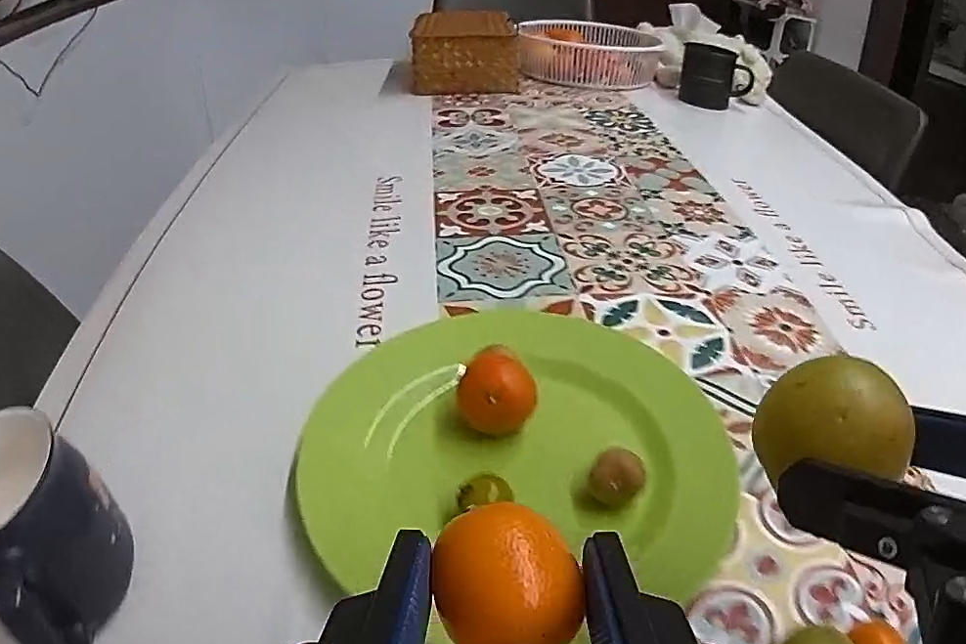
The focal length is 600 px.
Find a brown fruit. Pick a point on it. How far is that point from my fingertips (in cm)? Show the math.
Where the fingertips would meet: at (505, 553), depth ≈ 13.1 cm
Brown fruit: at (617, 476), depth ≈ 27.2 cm
Ahead = object depth − fingertip depth = 27.2 − 13.1 = 14.1 cm
Right of the fingertips ≈ 5.1 cm
Down from the fingertips ≈ 0.2 cm
Total distance = √(ahead² + right² + down²) = √(14.1² + 5.1² + 0.2²) = 15.0 cm
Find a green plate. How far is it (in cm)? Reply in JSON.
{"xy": [368, 476], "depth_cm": 28.7}
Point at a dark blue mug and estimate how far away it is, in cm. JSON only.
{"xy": [30, 515], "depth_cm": 17.8}
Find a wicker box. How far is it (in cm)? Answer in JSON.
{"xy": [465, 51], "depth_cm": 74.5}
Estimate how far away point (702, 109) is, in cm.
80.1
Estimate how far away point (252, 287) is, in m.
0.425
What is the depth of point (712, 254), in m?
0.475
